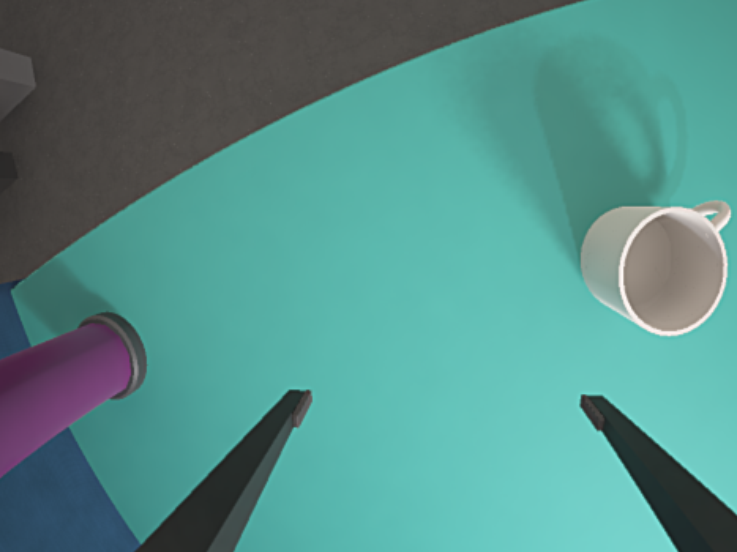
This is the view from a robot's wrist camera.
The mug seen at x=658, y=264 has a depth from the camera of 0.350 meters.
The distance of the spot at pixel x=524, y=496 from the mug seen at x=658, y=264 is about 0.252 meters.
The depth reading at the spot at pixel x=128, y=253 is 0.424 meters.
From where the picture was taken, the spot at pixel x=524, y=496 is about 0.403 meters away.
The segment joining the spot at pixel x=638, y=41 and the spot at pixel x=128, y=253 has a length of 0.514 meters.
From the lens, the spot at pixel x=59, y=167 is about 1.332 meters away.
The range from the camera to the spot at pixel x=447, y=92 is 0.361 meters.
